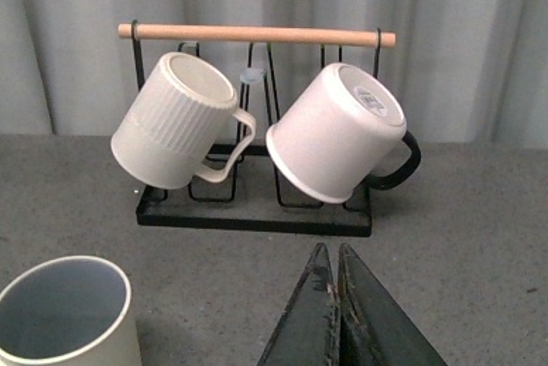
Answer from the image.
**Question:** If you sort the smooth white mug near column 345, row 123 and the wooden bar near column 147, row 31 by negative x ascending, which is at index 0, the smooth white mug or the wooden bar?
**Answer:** the smooth white mug

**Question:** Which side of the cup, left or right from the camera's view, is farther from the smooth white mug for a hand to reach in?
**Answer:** left

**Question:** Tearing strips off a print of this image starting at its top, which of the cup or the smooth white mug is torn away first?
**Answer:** the smooth white mug

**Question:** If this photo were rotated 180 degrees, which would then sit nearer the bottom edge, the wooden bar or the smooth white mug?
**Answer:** the wooden bar

